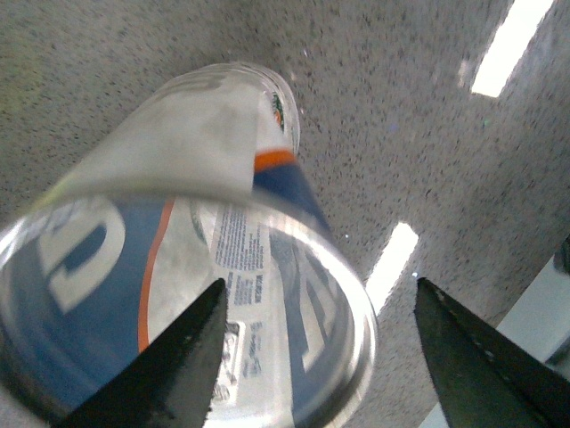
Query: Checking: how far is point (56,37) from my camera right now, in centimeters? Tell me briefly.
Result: The camera is separated from point (56,37) by 22.8cm.
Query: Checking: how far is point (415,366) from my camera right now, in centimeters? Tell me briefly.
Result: The camera is separated from point (415,366) by 34.4cm.
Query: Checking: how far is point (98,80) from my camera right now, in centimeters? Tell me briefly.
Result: The camera is separated from point (98,80) by 23.9cm.
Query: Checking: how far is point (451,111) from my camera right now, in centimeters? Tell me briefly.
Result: The camera is separated from point (451,111) by 24.1cm.
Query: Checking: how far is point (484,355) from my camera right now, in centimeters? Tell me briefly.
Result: The camera is separated from point (484,355) by 7.0cm.
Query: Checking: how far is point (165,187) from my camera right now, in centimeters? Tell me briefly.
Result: The camera is separated from point (165,187) by 7.2cm.
